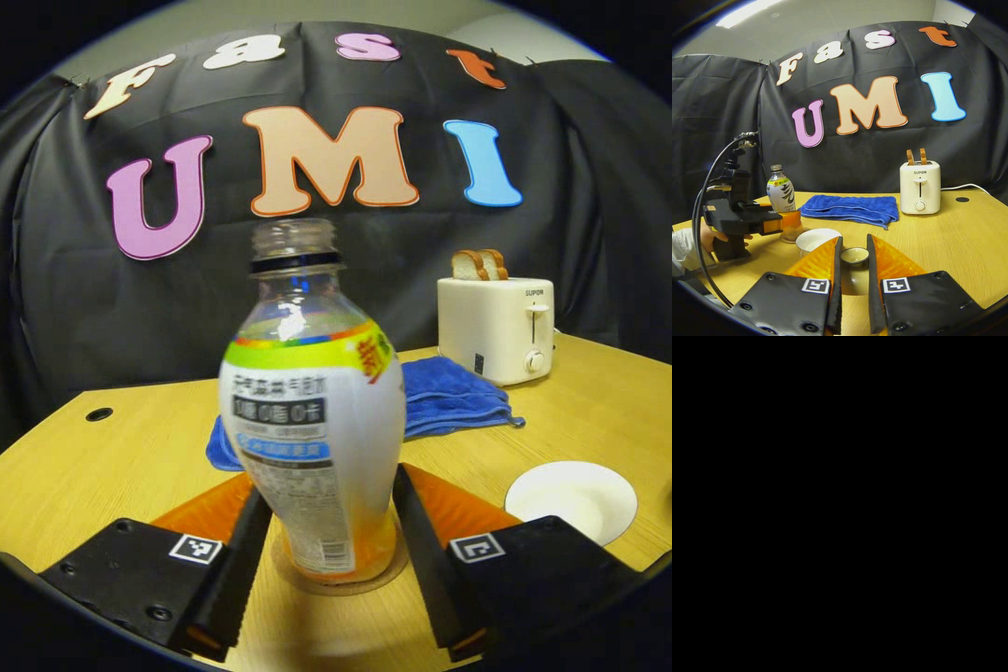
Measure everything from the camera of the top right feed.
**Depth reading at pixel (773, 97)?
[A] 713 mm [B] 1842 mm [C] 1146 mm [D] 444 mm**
C

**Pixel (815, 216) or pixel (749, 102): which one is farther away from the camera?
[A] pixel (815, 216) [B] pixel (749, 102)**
B

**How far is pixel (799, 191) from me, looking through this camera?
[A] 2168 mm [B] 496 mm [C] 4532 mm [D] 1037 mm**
D

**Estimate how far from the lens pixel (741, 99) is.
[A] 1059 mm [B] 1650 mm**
A

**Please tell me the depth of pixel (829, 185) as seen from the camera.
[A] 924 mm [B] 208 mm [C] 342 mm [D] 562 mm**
A

